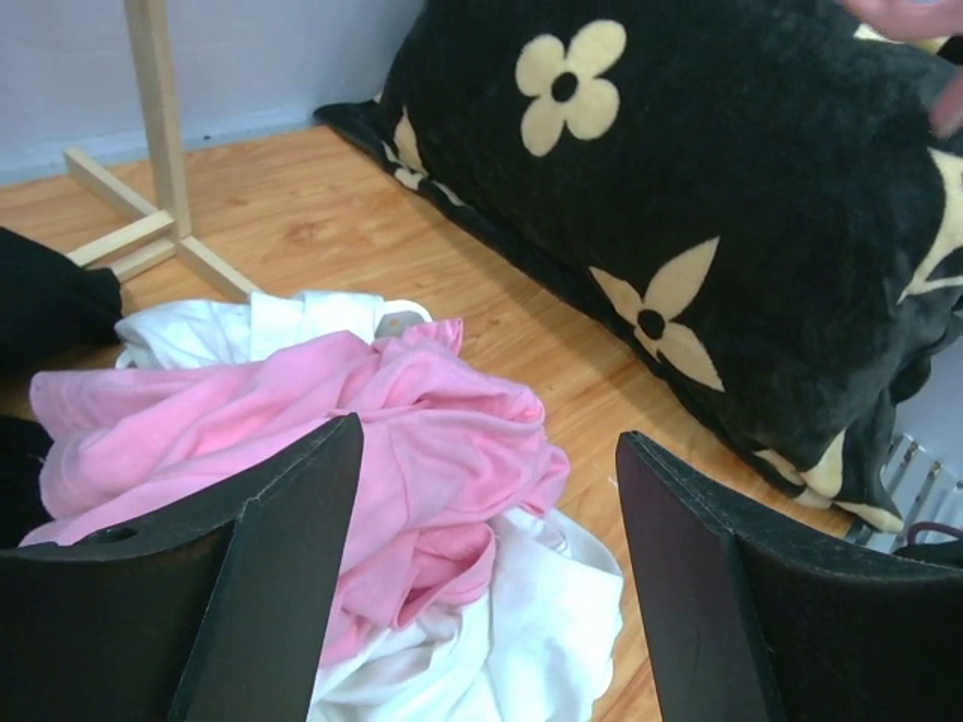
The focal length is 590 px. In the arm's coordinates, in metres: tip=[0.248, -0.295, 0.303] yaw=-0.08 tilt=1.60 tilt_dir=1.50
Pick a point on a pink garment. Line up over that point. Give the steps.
Pink garment: at (459, 452)
Spot straight below the gripper: (390, 629)
Offset right in the image: about 0.018 m
Offset up in the image: about 0.075 m
Image right, in the arm's axes = (cos(yaw), sin(yaw)) = (cos(-0.08), sin(-0.08)) = (0.997, -0.080)
Image up, in the arm's axes = (-sin(yaw), cos(yaw)) = (0.080, 0.997)
Move = offset right * image right + offset up * image up = 0.018 * (0.997, -0.080) + 0.075 * (0.080, 0.997) = (0.024, 0.073) m
Target = tip + move = (0.248, -0.295) + (0.024, 0.073) = (0.272, -0.222) m
Length of the move = sqrt(0.024^2 + 0.073^2) = 0.077 m
Lined up before moving (within 0.02 m)? 0.077 >= 0.02, so no
